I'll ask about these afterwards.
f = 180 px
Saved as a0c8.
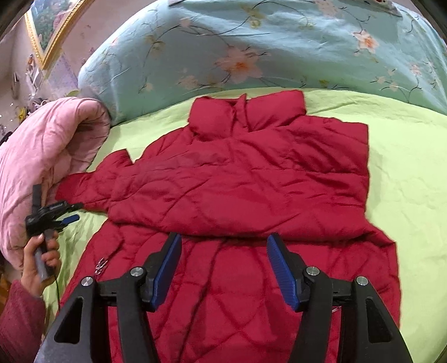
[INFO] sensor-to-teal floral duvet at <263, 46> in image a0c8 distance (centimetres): 30.1
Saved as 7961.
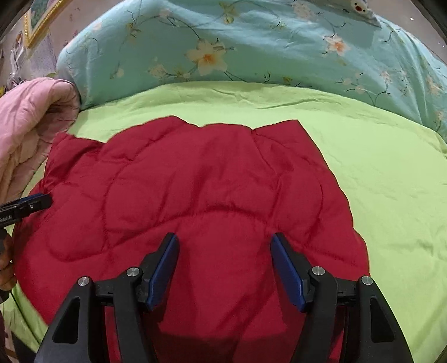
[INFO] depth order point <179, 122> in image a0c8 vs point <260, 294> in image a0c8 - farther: point <179, 122> in image a0c8
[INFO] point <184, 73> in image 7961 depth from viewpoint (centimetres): 40.8
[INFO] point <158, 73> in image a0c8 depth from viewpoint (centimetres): 42.1
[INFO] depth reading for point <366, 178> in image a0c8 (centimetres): 17.1
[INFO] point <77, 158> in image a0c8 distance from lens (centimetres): 53.2
